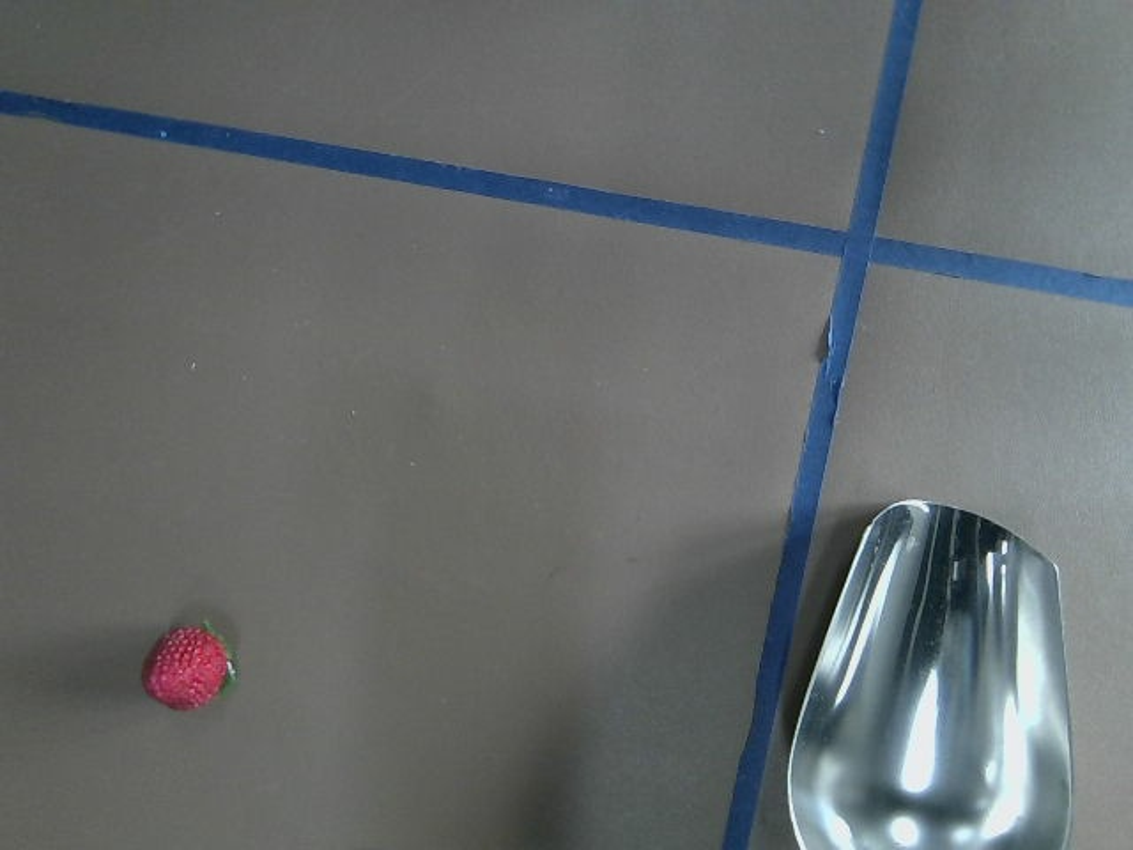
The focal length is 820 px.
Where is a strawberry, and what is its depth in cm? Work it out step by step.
Pixel: (186, 668)
Endpoints: (160, 638), (211, 696)
Size in the image = sqrt((211 - 160)^2 + (696 - 638)^2) = 77 px
Actual size: about 3.1 cm
Depth = focal length * actual size / size in the image = 820 * 3.1 / 77 = 33.0 cm
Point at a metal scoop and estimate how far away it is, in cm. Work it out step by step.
Pixel: (930, 744)
Endpoints: (813, 675), (1064, 675)
Size in the image = 1064 - 813 = 251 px
Actual size: about 9.1 cm
Depth = focal length * actual size / size in the image = 820 * 9.1 / 251 = 29.7 cm
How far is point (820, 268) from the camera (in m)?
0.319
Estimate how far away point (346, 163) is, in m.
0.333
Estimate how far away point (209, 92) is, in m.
0.338
